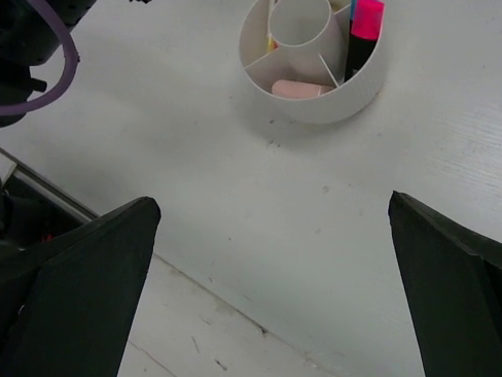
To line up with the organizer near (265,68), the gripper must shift left.
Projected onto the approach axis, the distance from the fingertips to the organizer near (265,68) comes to 255 millimeters.
